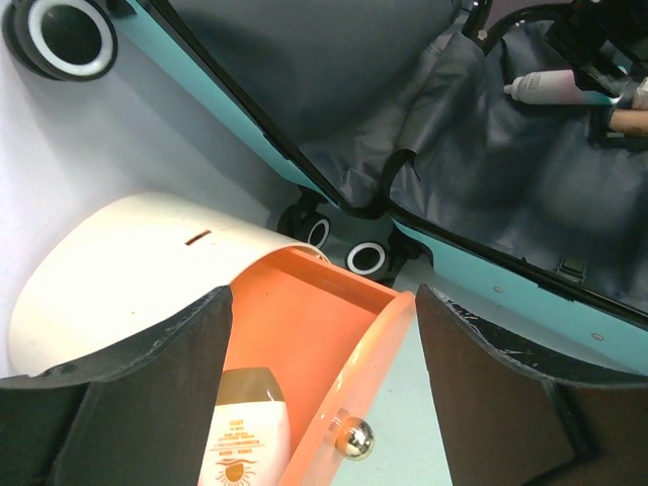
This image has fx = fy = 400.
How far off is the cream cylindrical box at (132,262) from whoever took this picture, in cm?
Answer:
28.3
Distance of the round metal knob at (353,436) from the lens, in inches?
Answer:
8.8
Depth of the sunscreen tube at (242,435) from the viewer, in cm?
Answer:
24.8
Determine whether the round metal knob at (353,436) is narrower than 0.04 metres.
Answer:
yes
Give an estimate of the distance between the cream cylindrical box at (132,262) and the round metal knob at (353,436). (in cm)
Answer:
19.3
